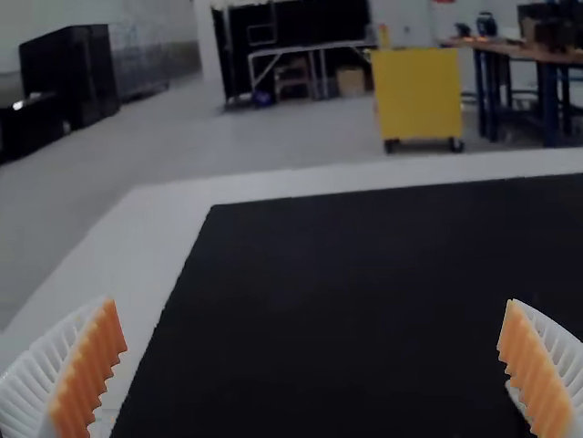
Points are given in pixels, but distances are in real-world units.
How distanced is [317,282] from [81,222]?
3918mm

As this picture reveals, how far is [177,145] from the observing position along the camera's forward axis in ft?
20.85

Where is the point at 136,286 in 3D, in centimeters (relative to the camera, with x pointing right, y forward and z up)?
(-24.6, 65.5, -8.1)

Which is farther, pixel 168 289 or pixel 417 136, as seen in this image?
pixel 417 136

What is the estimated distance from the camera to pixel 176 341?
0.51m

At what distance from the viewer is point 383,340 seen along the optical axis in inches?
18.99

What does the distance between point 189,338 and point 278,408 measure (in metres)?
0.16

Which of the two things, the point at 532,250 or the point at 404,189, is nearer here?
the point at 532,250

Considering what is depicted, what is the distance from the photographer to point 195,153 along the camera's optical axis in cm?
576.5

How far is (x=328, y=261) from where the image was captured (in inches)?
25.98

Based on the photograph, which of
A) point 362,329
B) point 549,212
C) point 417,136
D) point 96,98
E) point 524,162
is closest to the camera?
point 362,329

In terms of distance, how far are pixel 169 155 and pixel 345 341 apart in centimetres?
571.5

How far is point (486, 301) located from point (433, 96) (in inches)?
162.28

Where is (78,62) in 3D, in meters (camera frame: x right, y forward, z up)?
(-4.205, 7.597, 2.953)

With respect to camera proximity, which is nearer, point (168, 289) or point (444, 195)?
point (168, 289)

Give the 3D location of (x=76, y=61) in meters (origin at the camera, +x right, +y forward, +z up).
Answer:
(-4.235, 7.571, 2.967)

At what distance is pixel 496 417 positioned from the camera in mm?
355

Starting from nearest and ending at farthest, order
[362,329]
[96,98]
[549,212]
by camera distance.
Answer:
1. [362,329]
2. [549,212]
3. [96,98]

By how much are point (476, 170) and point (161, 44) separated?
9.91 meters

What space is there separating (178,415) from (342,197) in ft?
1.88

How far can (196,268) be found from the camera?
0.67 meters

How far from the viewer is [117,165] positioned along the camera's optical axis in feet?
18.71

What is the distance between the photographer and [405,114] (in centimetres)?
451.4
